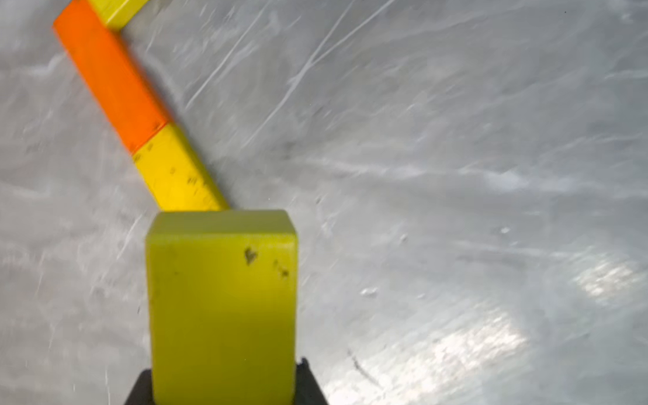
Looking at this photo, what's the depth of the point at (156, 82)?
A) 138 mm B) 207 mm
B
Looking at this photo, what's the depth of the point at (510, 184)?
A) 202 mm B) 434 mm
A
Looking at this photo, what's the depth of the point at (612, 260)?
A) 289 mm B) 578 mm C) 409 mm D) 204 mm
D
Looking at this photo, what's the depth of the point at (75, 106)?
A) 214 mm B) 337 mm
A
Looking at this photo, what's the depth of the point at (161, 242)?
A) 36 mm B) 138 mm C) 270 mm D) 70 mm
D
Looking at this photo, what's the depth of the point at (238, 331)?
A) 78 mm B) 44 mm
A
